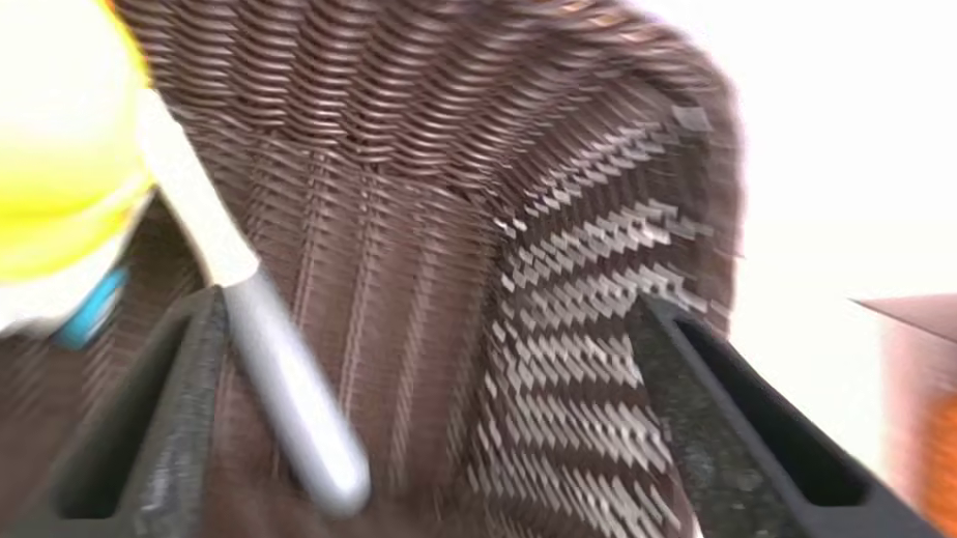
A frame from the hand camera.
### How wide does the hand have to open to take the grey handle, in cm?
It measures about 2.3 centimetres.

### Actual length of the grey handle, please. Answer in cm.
8.7 centimetres end to end.

